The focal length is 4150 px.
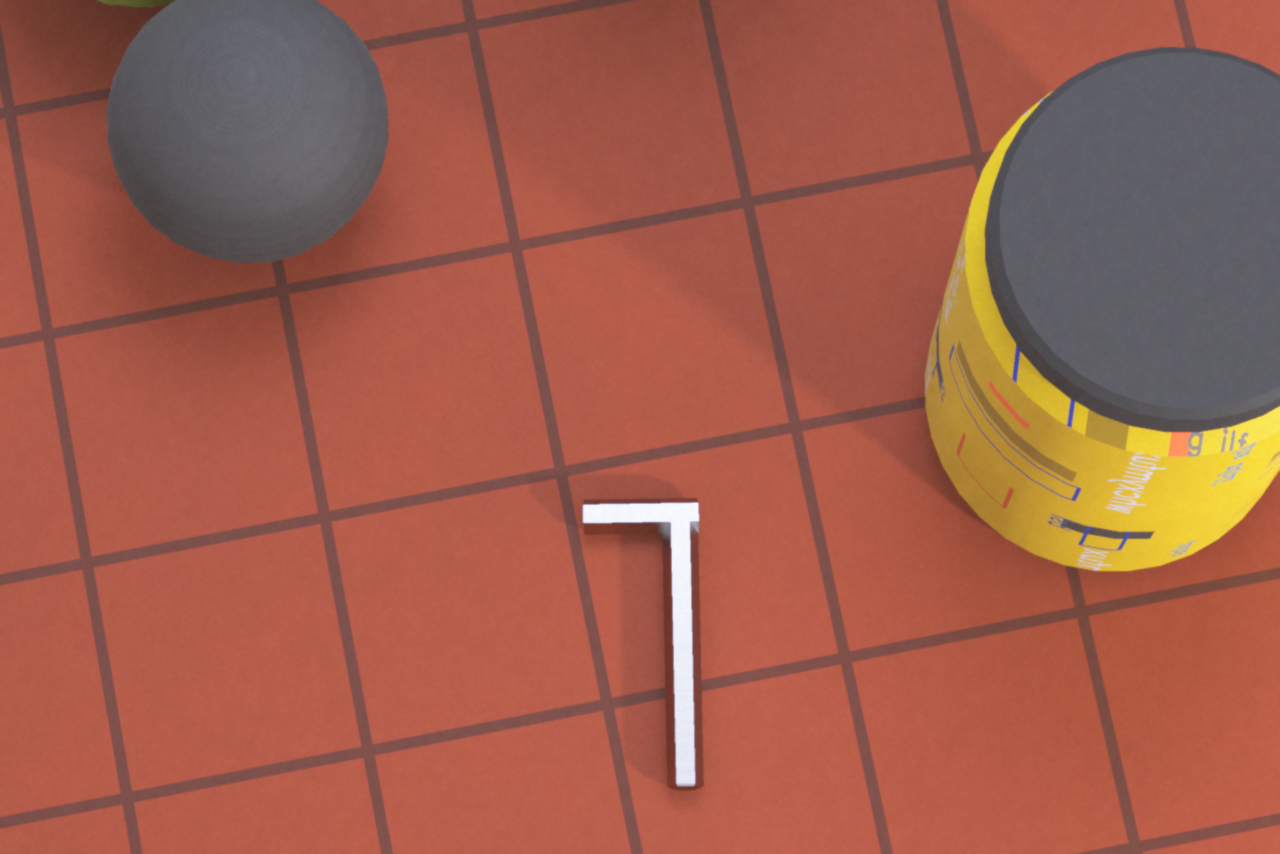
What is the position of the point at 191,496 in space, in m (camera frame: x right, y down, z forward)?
(-0.108, 0.017, 0.997)

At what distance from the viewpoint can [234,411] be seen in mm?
1002

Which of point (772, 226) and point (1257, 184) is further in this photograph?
point (772, 226)

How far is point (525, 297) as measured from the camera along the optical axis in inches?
39.75

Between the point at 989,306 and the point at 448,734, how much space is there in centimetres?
18.7

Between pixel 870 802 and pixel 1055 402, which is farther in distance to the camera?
pixel 870 802

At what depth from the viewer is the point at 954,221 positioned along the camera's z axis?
1015 mm

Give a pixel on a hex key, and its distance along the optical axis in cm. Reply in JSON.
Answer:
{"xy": [676, 617], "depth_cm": 98.3}

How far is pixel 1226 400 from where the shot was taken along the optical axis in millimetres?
857

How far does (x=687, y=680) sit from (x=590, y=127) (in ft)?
0.46

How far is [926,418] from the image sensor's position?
1003 mm

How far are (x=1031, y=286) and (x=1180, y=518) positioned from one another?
9.8 centimetres

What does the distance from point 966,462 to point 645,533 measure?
81 millimetres

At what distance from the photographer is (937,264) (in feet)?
3.32

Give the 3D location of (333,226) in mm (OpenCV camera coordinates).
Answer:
(-72, -47, 978)

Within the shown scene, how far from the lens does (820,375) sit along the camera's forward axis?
1006mm

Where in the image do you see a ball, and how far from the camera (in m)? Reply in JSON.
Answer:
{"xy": [247, 126], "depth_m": 0.952}

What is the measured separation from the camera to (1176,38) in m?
1.03
